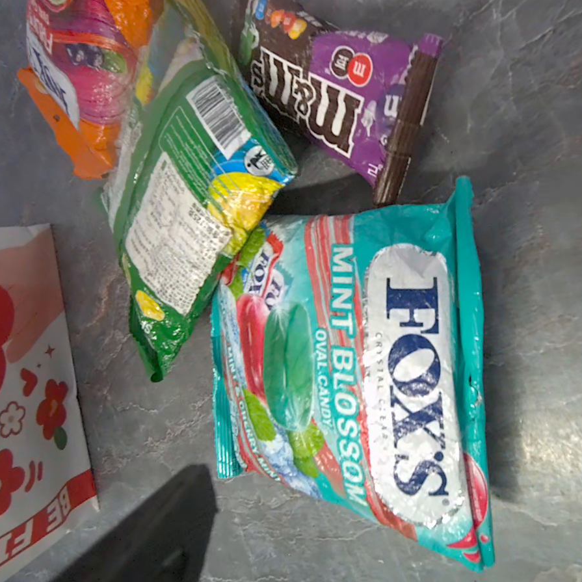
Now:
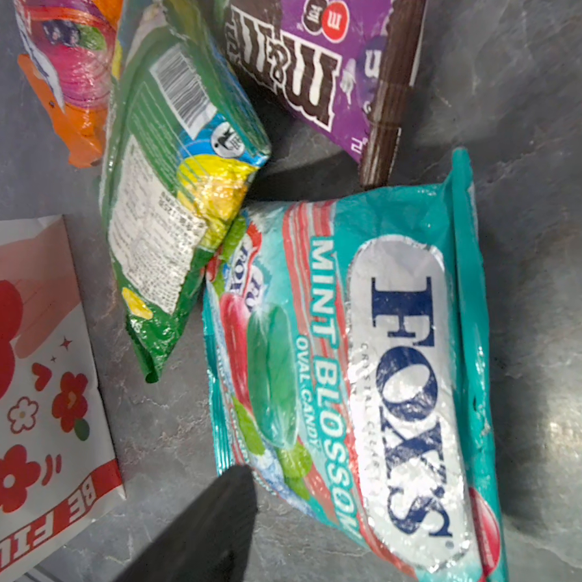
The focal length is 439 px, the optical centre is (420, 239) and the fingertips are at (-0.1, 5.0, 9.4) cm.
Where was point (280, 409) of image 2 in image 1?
[295, 395]
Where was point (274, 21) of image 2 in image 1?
[304, 64]
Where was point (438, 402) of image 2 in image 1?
[440, 379]
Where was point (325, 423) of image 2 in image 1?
[339, 404]
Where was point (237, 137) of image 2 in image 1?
[268, 159]
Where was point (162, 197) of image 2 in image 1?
[193, 208]
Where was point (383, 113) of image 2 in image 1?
[398, 145]
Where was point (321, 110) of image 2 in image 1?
[342, 140]
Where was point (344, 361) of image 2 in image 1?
[360, 348]
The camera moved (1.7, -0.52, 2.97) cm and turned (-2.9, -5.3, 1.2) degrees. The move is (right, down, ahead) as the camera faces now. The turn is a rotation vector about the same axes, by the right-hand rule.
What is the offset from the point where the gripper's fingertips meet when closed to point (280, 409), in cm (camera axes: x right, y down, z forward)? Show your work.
Same point in image 1: (295, 395)
Lens distortion: small
Without the rotation = (295, 395) rotated by (2.9, 5.3, -1.2) degrees = (342, 369)
Shift in x = 342 - 280 = 62 px
Pixels from centre = 342 - 420 = -78 px
Depth = (focal length * move right - pixels from centre * move ahead) / shift = (439 * 1.7 - (-78) * 2.97) / 62 = (746.3 - (-231.66)) / 62 = 977.96 / 62 = 15.8 cm
Right of the camera ≈ -5.1 cm
Down from the camera ≈ 5.7 cm
Offset = (right, down, depth) - fingertips = (-5.1, 5.7, 15.8) - (-0.1, 5.0, 9.4) = (-5.0, 0.7, 6.4) cm
If I closed now, would that point be between the fingertips? no
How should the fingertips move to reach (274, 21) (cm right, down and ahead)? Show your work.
Same point in image 1: (304, 64)
Lens distortion: small
Without the rotation = (304, 64) rotated by (2.9, 5.3, -1.2) degrees = (341, 44)
Shift in x = 341 - 274 = 67 px
Pixels from centre = 341 - 420 = -79 px
Depth = (focal length * move right - pixels from centre * move ahead) / shift = (439 * 1.7 - (-79) * 2.97) / 67 = (746.3 - (-234.63)) / 67 = 980.93 / 67 = 14.6 cm
Right of the camera ≈ -4.9 cm
Down from the camera ≈ -6.8 cm
Offset = (right, down, depth) - fingertips = (-4.9, -6.8, 14.6) - (-0.1, 5.0, 9.4) = (-4.8, -11.8, 5.2) cm
If I closed now, would that point be between the fingertips? no
